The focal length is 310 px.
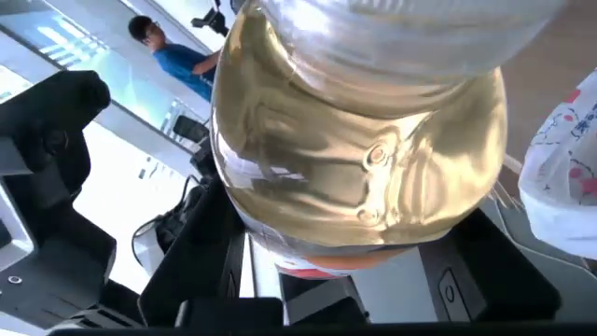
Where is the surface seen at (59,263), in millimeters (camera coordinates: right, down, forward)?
(-177, 72, 223)

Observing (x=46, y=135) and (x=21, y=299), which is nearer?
(x=46, y=135)

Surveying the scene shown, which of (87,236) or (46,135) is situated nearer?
(46,135)

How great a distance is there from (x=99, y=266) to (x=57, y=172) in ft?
0.287

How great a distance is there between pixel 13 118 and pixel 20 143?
0.051 feet

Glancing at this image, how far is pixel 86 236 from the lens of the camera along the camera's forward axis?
0.235 meters

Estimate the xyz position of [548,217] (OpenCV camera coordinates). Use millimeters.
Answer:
(345, 70, 412)

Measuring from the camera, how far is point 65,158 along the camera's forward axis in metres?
0.199

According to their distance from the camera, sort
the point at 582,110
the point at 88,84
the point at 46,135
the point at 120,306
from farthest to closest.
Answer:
the point at 582,110 > the point at 120,306 > the point at 88,84 > the point at 46,135

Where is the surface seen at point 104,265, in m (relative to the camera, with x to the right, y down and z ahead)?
(-0.156, 0.080, 0.244)

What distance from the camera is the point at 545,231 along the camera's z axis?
415mm

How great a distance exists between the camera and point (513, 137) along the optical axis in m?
0.601

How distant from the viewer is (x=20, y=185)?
0.177 meters

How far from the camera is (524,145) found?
1.917 ft

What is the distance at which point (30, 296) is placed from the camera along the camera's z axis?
231mm

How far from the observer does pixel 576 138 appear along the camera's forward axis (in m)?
0.466

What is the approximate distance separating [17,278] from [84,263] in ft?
0.137

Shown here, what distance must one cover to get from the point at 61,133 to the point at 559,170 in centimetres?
61.7

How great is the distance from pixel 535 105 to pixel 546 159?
0.239 m

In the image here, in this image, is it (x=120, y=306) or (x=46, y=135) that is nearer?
(x=46, y=135)

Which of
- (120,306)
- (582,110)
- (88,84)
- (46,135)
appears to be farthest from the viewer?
(582,110)

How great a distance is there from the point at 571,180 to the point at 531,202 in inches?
4.40

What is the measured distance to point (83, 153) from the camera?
21.3 cm
